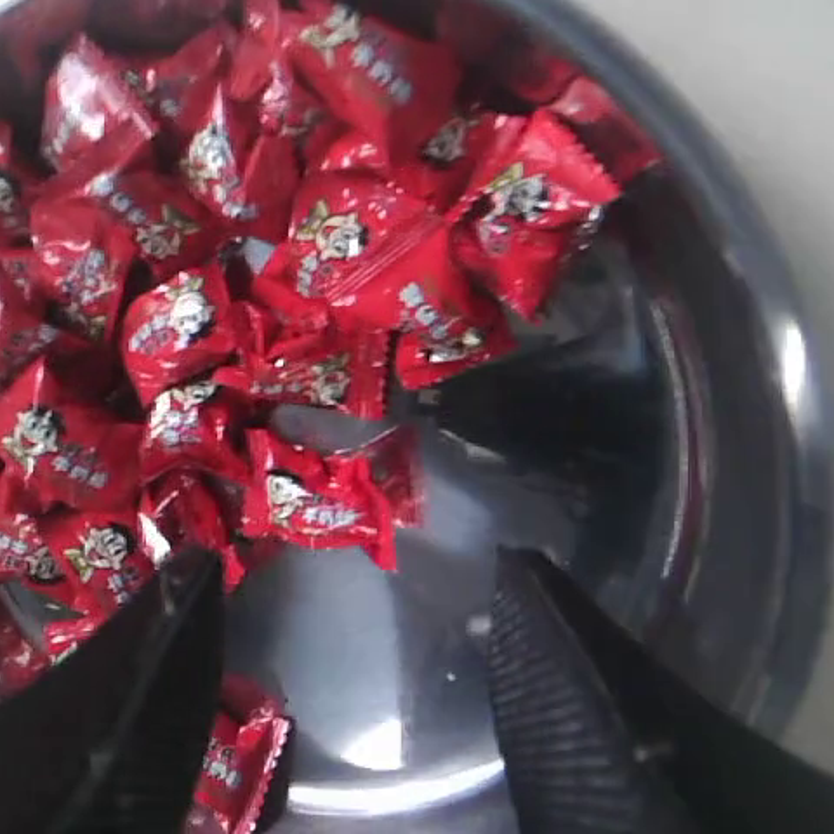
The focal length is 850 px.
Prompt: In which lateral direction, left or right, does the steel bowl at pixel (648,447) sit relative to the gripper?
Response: Right.

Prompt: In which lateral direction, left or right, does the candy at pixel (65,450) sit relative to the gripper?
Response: Left.

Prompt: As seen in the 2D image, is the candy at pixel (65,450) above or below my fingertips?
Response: Above.

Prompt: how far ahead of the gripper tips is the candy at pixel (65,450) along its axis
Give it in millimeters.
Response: 79mm.

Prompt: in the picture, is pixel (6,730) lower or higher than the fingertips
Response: Lower.

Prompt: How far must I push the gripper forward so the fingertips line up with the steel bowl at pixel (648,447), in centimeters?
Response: 7.2cm.

